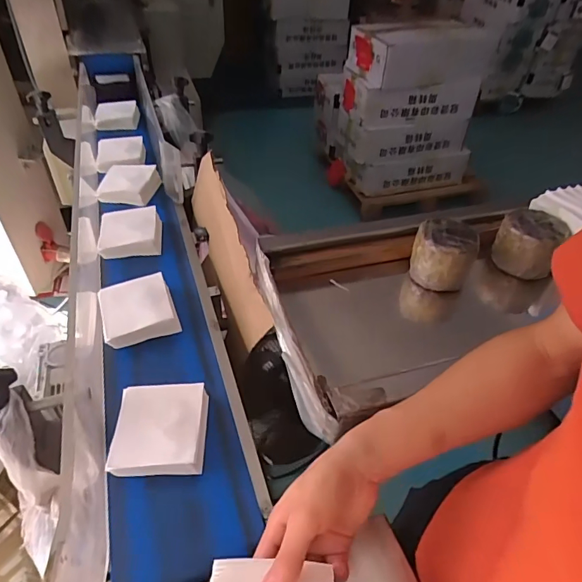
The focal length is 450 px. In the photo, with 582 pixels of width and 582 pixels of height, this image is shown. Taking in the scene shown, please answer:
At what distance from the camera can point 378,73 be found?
2.30 metres

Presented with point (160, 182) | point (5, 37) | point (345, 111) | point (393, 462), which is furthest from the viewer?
point (345, 111)

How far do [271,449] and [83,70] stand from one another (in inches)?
43.51

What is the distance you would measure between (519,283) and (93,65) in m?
1.16

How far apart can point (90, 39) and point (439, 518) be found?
2.64 m

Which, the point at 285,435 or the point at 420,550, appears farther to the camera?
the point at 285,435

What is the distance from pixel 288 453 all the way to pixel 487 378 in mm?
950

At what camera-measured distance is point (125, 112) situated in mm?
1112

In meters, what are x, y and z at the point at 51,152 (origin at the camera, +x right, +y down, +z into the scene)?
(-0.557, -0.322, 1.041)

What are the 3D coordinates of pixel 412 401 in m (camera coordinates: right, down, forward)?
(0.113, 0.103, 0.418)

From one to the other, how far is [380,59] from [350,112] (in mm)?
467

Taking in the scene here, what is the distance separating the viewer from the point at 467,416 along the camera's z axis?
0.41m

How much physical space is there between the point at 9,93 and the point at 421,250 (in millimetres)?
1591

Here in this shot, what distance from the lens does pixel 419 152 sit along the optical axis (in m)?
2.61

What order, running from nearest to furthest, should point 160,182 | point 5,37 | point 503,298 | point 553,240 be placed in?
1. point 553,240
2. point 503,298
3. point 160,182
4. point 5,37

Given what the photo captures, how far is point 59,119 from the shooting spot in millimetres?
1013

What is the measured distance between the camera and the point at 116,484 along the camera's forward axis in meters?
0.47

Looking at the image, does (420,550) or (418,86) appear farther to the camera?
(418,86)

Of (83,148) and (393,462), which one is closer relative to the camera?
(393,462)

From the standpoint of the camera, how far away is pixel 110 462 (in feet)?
1.50

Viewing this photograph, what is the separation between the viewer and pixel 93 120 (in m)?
1.07

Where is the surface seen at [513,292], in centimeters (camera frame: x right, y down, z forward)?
(35.7, 0.3, 71.7)

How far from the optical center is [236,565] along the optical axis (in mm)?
353
